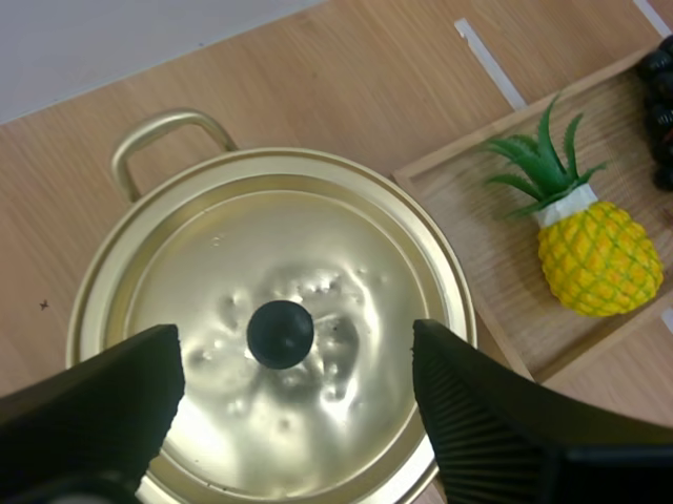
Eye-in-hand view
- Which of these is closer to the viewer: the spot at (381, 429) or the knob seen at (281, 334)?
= knob seen at (281, 334)
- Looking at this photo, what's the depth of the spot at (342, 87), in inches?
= 11.6
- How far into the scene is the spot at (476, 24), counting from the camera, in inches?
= 12.8
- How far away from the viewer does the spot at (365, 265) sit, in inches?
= 7.4
